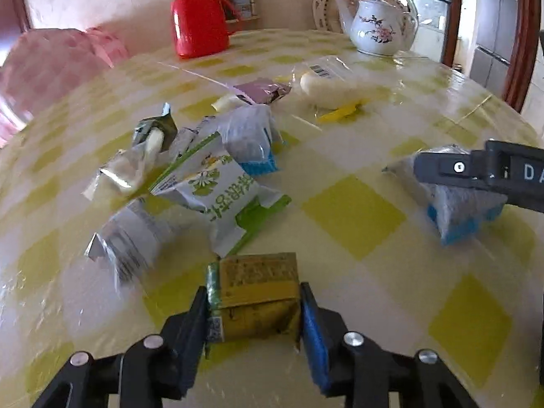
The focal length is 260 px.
For a two-finger grasp, how wide is the gold snack packet, in centimetres? Answer in a sentence. Width-wise, the gold snack packet comes in at 3.9cm.
The gold snack packet or the checked desk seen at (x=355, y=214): which one is nearer the camera? Answer in a sentence. Of the two, the gold snack packet and the checked desk, the one nearest the camera is the gold snack packet.
The gold snack packet seen at (x=255, y=293) to the silver bag seen at (x=131, y=239), how far, in centimetres? Answer in a sentence. From the gold snack packet to the silver bag it is 7.5cm.
Work out whether the red flask or the silver bag is the more distant one. Answer in a sentence. Looking at the red flask and the silver bag, the one further back is the red flask.
